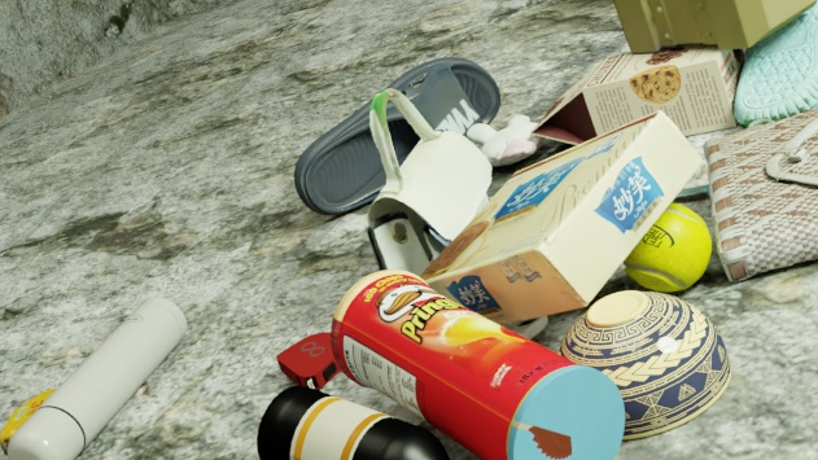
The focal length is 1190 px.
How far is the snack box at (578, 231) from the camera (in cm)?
88.5
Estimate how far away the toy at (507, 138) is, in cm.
126.8
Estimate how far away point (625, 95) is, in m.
1.167
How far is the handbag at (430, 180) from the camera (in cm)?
102.8
